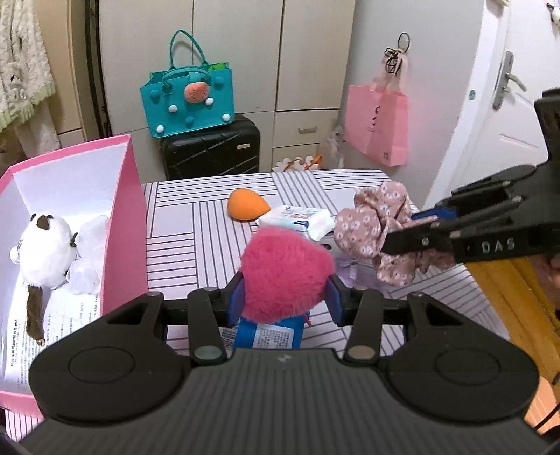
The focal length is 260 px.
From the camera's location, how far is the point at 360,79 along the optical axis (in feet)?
3.280

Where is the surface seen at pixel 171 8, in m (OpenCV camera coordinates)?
(-0.380, -0.711, 0.616)

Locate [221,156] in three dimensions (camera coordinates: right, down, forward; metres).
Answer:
(-0.208, -0.204, 0.852)

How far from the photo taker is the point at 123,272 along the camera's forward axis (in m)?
0.162

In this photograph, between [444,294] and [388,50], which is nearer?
[444,294]

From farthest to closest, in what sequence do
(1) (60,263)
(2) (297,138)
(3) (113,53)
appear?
(2) (297,138) > (3) (113,53) > (1) (60,263)

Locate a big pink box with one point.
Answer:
(127, 224)

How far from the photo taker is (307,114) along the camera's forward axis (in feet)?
3.737

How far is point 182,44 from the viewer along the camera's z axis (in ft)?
2.381

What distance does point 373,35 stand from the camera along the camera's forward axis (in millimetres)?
843

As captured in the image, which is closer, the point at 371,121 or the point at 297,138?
the point at 371,121

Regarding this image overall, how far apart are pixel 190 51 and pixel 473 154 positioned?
104.9cm

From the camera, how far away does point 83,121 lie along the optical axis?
0.816m

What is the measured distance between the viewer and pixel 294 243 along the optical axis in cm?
14.4

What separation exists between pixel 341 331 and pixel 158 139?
0.982 metres

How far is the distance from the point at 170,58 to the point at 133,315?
0.935m

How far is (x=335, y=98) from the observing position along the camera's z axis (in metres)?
1.131

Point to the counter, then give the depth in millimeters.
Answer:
(196, 224), 311 millimeters

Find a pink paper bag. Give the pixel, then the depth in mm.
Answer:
[377,126], 865 mm

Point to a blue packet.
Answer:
(267, 334)

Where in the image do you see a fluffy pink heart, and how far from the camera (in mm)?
[285, 271], 137 mm

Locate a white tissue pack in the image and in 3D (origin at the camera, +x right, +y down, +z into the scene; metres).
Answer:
(297, 218), at (0.016, 0.002, 0.274)

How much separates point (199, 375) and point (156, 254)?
0.830 ft
